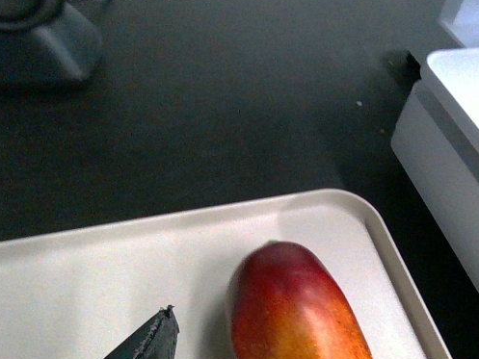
(1) Estimate the straight-line distance from the gripper tips to the beige tray at (x=75, y=304).
Solution: Close to 18.3 cm.
